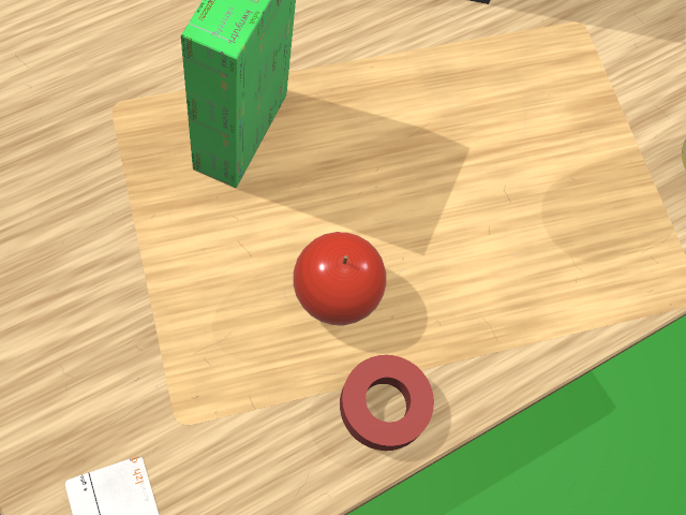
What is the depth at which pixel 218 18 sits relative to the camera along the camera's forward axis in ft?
1.833

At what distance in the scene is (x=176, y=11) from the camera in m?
0.768

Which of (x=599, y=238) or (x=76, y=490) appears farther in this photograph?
(x=599, y=238)

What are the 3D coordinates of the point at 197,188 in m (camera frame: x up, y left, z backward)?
(0.054, 0.113, -0.708)

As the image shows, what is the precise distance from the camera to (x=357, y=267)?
63.1cm

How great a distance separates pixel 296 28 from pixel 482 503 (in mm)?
799

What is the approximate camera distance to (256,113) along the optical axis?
667mm

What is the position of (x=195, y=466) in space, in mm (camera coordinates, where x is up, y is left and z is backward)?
(-144, 102, -628)

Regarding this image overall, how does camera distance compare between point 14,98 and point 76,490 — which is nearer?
point 76,490

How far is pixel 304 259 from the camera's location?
640 millimetres

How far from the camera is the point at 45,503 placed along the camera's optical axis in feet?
1.993

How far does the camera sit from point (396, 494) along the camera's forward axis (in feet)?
4.261

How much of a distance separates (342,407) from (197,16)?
0.280m

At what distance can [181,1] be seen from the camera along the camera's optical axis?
772 mm

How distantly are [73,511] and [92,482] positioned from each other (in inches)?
0.87

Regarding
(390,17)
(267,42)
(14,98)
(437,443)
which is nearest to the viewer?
(267,42)

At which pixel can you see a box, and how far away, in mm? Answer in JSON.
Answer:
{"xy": [235, 81], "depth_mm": 572}

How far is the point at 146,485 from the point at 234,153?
0.790 ft
